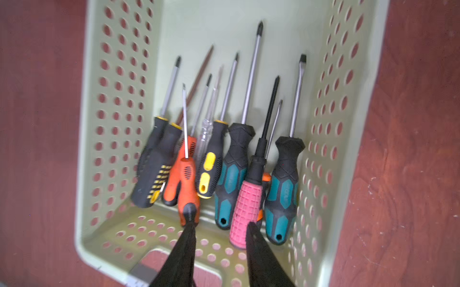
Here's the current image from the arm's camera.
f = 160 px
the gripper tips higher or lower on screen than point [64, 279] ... higher
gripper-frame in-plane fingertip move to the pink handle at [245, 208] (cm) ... 2 to the right, 3 down
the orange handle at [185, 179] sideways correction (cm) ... 4 to the left
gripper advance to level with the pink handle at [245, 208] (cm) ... 4
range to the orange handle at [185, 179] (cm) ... 18
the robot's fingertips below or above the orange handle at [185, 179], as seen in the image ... below
